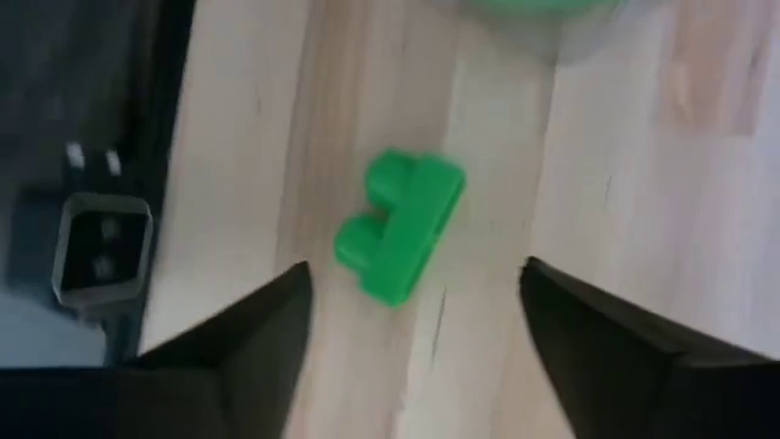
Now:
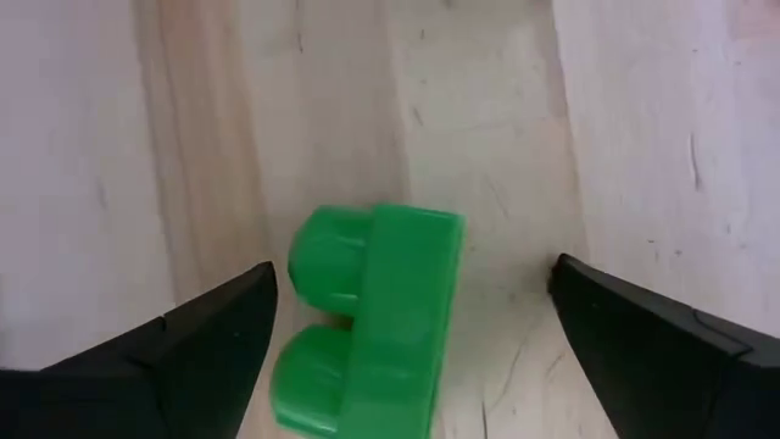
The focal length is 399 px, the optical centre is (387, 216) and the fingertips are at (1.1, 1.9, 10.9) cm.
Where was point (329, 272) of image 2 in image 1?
[389, 181]
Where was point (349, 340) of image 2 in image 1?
[387, 224]
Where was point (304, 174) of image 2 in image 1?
[383, 125]
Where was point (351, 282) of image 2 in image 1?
[396, 190]
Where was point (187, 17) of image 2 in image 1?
[341, 17]
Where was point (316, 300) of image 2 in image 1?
[376, 196]
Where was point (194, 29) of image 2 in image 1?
[343, 25]
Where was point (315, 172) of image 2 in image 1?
[389, 127]
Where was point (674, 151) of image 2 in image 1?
[600, 180]
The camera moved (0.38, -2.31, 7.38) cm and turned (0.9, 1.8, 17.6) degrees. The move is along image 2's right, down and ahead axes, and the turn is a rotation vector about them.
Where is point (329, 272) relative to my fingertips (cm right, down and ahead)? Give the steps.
Same point in image 1: (389, 181)
Lens distortion: small
Without the rotation = (389, 181) rotated by (-0.9, -1.8, -17.6) degrees = (367, 190)
Disparity in y = 190 - 272 = -82 px
Pixels from centre = 190 - 216 = -26 px
Depth = (focal length * move down - pixels from centre * move ahead) / disparity = (399 * (-2.31) - (-26) * 7.38) / (-82) = (-921.69 - (-191.88)) / (-82) = -729.81 / (-82) = 8.9 cm
Right of the camera = (x - centre x) * depth / focal length = (329 - 387) * 8.9 / 399 = -1.3 cm
Down from the camera = (y - centre y) * depth / focal length = (272 - 216) * 8.9 / 399 = 1.2 cm
From the fingertips = (right, down, depth) - fingertips = (-1.3, 1.2, 8.9) - (1.1, 1.9, 10.9) = (-2.4, -0.7, -2.0) cm
Would the fingertips close on that exact spot? maybe
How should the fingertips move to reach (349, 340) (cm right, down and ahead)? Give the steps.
Same point in image 1: (387, 224)
Lens distortion: small
Without the rotation = (387, 224) rotated by (-0.9, -1.8, -17.6) degrees = (378, 232)
Disparity in y = 232 - 340 = -108 px
Pixels from centre = 232 - 216 = 16 px
Depth = (focal length * move down - pixels from centre * move ahead) / disparity = (399 * (-2.31) - 16 * 7.38) / (-108) = (-921.69 - 118.08) / (-108) = -1039.77 / (-108) = 9.6 cm
Right of the camera = (x - centre x) * depth / focal length = (349 - 387) * 9.6 / 399 = -0.9 cm
Down from the camera = (y - centre y) * depth / focal length = (340 - 216) * 9.6 / 399 = 3.0 cm
From the fingertips = (right, down, depth) - fingertips = (-0.9, 3.0, 9.6) - (1.1, 1.9, 10.9) = (-2.0, 1.1, -1.3) cm
Would the fingertips close on that exact spot? yes
